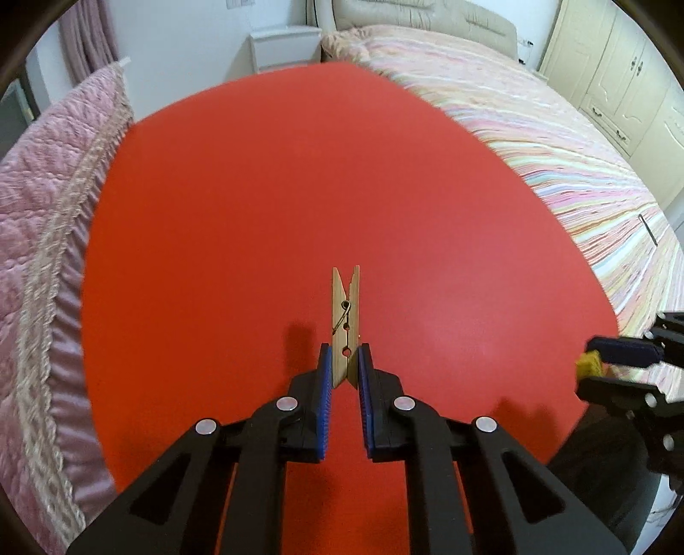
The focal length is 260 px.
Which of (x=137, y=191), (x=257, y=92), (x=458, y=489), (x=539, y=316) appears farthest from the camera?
(x=257, y=92)

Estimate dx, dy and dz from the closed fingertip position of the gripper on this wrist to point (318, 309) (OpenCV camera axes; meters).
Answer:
(-0.018, -0.021, 0.048)

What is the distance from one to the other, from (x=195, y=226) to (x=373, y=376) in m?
0.20

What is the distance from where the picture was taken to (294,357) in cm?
16.3

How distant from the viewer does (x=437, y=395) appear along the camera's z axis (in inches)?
6.12

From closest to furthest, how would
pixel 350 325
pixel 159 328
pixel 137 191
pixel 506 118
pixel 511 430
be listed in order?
pixel 350 325, pixel 511 430, pixel 159 328, pixel 137 191, pixel 506 118

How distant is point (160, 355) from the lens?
6.10 inches

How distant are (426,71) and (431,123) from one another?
1.984 feet

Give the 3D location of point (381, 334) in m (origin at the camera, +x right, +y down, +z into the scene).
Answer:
(0.024, 0.030, 0.173)

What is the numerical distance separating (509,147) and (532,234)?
34.0 cm

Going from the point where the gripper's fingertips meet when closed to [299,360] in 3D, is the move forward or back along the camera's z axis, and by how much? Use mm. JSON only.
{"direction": "forward", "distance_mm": 32}

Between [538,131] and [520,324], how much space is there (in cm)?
72.1

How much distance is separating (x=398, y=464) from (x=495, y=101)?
3.065ft

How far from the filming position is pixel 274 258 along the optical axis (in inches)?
7.67

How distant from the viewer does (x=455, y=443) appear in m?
0.07

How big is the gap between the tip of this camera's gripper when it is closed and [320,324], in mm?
48

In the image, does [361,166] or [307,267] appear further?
[361,166]

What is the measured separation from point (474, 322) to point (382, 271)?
8.0 centimetres

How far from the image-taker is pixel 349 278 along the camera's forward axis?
7.47 inches

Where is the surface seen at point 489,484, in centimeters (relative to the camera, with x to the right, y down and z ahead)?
(3.7, 5.1, 4.6)

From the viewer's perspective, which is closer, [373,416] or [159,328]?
[373,416]

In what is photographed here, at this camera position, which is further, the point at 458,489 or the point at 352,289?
the point at 352,289

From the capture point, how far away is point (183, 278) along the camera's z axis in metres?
0.18

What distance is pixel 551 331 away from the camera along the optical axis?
178 mm

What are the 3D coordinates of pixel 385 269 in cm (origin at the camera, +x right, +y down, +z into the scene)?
(3.0, -1.5, 19.5)

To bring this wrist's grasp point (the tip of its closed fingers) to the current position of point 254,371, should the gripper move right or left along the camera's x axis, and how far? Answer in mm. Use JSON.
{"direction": "left", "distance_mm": 58}

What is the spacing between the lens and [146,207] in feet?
0.72
